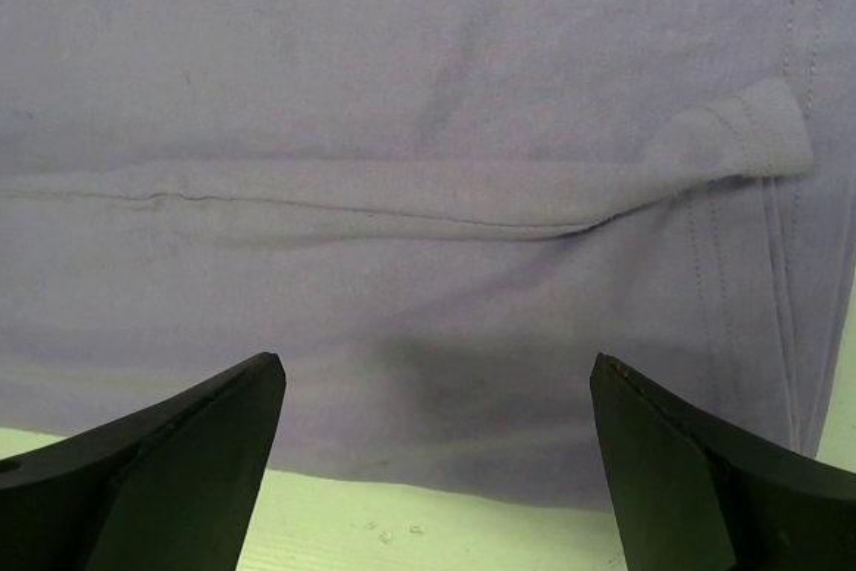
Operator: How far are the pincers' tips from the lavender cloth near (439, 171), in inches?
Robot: 2.9 in
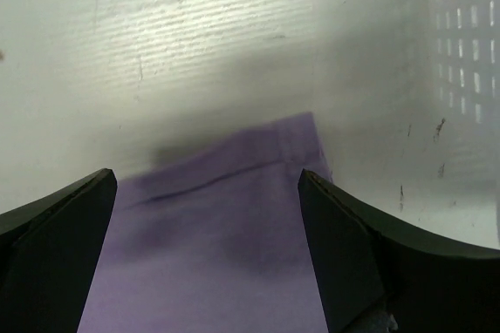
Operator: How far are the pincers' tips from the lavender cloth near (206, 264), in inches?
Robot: 3.0 in
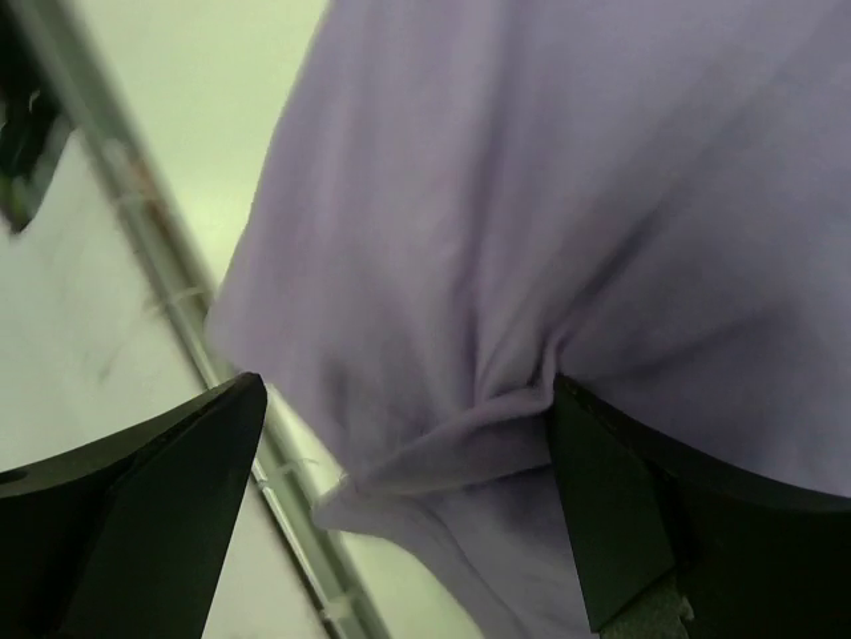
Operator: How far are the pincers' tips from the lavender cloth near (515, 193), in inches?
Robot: 2.4 in
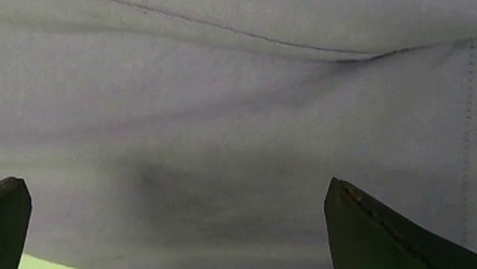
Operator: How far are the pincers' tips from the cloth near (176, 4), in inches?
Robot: 2.6 in
